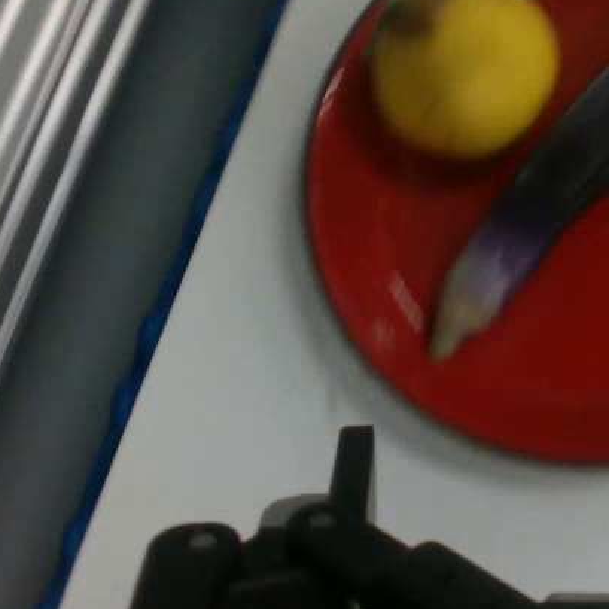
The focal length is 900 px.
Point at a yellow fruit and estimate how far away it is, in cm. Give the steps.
Location: (465, 55)
Opposite edges: (373, 42), (551, 92)
Span in the image = sqrt((551 - 373)**2 + (92 - 42)**2) = 185 px
Real span ~ 7.7 cm
Distance = focal length * real span / span in the image = 900 * 7.7 / 185 = 37.5 cm
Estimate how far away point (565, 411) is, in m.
0.366
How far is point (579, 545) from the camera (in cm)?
36.7
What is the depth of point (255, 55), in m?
0.438
